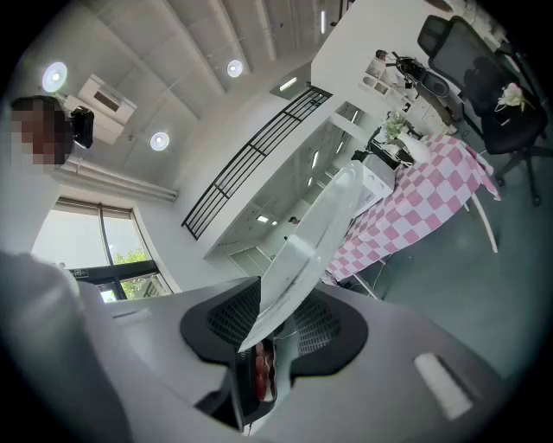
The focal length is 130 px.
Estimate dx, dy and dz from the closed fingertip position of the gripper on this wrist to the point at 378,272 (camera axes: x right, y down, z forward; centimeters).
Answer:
(129.2, 63.1, 121.9)

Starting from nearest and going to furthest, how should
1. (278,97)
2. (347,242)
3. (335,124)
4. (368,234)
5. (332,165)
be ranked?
(368,234)
(347,242)
(335,124)
(278,97)
(332,165)

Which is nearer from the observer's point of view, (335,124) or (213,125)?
(335,124)

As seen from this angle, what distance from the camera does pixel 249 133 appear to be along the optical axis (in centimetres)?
353.5

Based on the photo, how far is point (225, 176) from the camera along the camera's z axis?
3.515 meters

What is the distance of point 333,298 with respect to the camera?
0.071 metres

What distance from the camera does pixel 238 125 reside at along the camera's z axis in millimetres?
3601

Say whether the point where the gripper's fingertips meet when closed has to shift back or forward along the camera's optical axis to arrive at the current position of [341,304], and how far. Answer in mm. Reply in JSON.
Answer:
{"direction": "back", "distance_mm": 43}

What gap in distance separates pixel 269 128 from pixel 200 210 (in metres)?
3.194

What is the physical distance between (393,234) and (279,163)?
3037 millimetres

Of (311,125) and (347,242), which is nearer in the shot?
(347,242)

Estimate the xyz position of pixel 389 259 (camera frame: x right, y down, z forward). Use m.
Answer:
(1.438, 0.514, 1.309)

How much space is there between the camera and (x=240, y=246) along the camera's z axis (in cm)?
520.8

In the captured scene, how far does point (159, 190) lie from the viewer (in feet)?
10.838

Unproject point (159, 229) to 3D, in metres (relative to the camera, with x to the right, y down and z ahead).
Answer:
(-2.974, 0.288, 2.698)

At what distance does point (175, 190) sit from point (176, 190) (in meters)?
0.043

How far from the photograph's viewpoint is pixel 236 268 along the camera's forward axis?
427.0cm

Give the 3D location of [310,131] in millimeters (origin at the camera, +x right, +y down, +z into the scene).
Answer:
(934, -2306, 3057)

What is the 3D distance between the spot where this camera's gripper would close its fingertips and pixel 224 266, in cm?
428.0

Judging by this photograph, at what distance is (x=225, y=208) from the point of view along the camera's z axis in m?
3.349

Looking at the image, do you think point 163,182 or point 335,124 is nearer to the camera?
point 335,124

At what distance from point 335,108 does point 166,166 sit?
6.011 meters

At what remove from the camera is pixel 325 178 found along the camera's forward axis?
635.1 centimetres

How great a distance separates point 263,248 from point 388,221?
6243 mm

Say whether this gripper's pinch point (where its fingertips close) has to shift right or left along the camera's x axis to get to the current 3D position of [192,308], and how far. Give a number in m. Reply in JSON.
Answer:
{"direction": "left", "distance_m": 0.038}

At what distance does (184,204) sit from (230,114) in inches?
133.88

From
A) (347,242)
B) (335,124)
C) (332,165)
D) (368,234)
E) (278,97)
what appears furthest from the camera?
(332,165)
